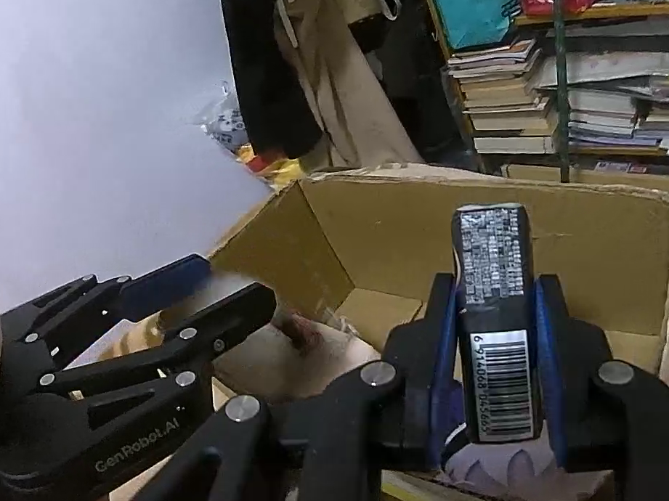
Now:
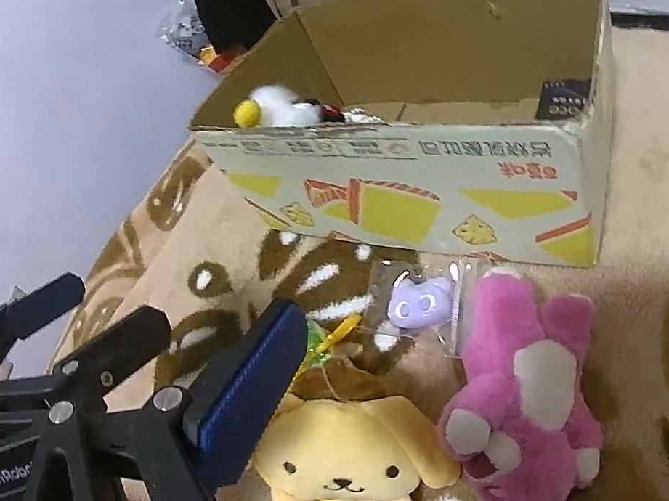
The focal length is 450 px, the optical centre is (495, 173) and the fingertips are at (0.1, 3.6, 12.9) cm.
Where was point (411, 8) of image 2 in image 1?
[434, 206]
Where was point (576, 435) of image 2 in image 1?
out of view
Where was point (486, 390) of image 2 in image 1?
out of view
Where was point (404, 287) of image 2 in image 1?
out of view
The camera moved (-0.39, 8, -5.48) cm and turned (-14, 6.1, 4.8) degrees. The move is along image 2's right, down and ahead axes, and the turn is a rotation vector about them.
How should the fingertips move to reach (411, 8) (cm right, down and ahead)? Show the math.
Same point in image 1: (434, 206)
Lens distortion: too large to triangulate
Estimated depth ≈ 30.1 cm
Right of the camera ≈ -6.0 cm
Down from the camera ≈ -11.8 cm
From the fingertips = (right, down, depth) - fingertips = (-6.0, -11.8, 30.1) - (0.1, 3.6, 12.9) = (-6.1, -15.4, 17.2) cm
Would the fingertips close on that exact spot? no
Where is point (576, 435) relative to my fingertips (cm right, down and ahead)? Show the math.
Same point in image 1: out of view, so can't triangulate
Estimated depth ≈ 17.4 cm
Right of the camera ≈ 3.6 cm
Down from the camera ≈ 11.7 cm
From the fingertips = (right, down, depth) - fingertips = (3.6, 11.7, 17.4) - (0.1, 3.6, 12.9) = (3.5, 8.1, 4.5) cm
Would the fingertips close on that exact spot? no
